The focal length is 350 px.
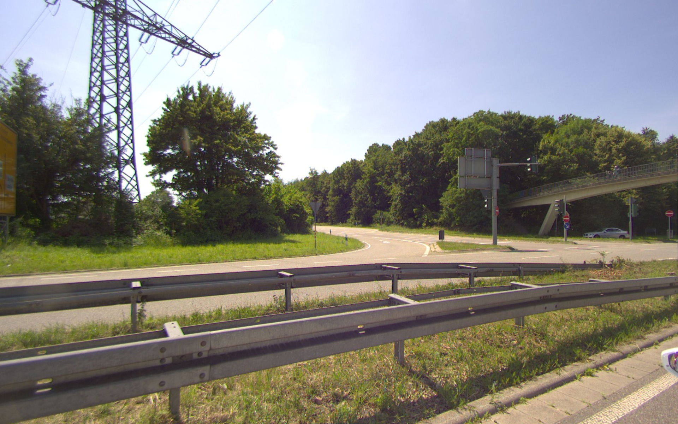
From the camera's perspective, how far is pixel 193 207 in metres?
20.9

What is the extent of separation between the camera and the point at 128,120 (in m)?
27.0

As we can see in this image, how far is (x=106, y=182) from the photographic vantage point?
2018 centimetres

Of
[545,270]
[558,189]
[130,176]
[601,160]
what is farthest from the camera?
[601,160]

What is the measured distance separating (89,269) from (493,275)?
1268 centimetres

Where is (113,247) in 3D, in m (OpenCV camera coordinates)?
(-10.58, 1.48, 16.11)

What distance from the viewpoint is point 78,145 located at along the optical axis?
1883 cm

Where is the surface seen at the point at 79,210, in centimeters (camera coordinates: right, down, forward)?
(-1647, -27, 2183)

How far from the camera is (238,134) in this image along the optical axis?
1028 inches

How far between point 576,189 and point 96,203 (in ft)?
159

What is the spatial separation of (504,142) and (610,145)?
1401cm

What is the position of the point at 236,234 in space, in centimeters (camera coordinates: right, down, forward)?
(-700, 129, 2303)

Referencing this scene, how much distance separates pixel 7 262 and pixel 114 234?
816cm

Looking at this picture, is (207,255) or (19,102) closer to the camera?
(207,255)

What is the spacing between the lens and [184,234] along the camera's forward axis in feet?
68.1

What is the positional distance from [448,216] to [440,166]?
969 cm

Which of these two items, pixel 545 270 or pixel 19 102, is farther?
pixel 19 102

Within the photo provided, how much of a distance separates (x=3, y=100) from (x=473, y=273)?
24574 mm

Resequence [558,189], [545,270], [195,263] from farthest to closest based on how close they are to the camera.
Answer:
1. [558,189]
2. [195,263]
3. [545,270]

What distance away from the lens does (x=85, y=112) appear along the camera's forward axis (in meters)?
21.2

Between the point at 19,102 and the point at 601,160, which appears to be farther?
the point at 601,160

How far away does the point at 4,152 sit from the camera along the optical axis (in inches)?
542

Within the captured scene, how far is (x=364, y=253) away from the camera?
18.1m
